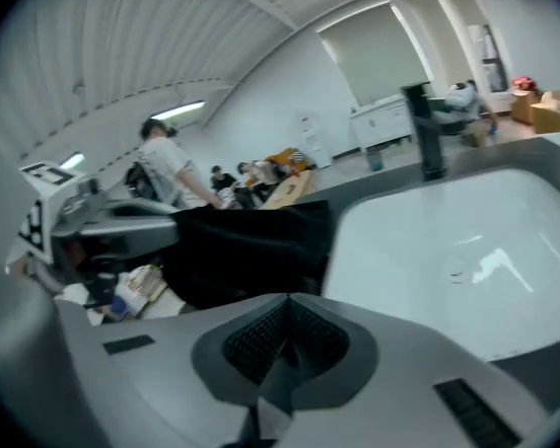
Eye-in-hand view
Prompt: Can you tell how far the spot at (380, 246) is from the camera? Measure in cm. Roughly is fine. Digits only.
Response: 22

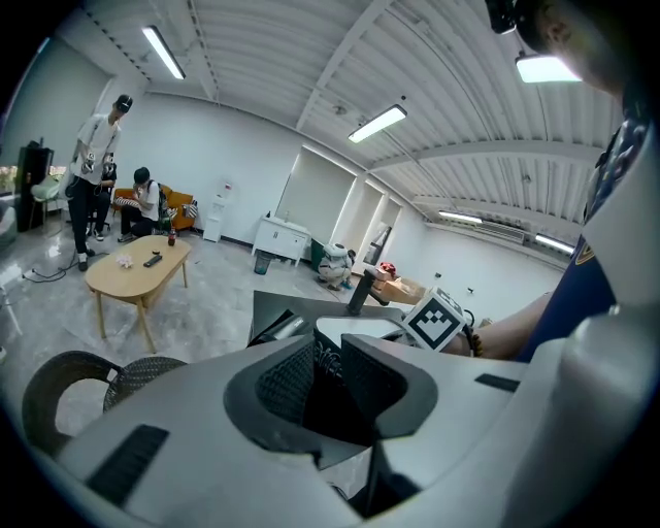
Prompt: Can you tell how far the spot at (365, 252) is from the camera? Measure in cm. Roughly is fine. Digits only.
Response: 466

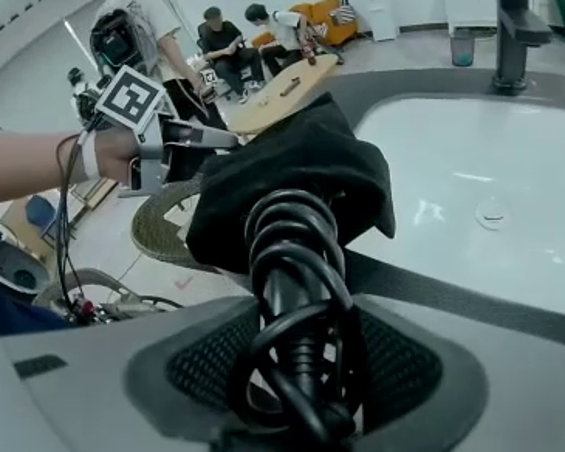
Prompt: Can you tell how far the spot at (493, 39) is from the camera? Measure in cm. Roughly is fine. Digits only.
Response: 140

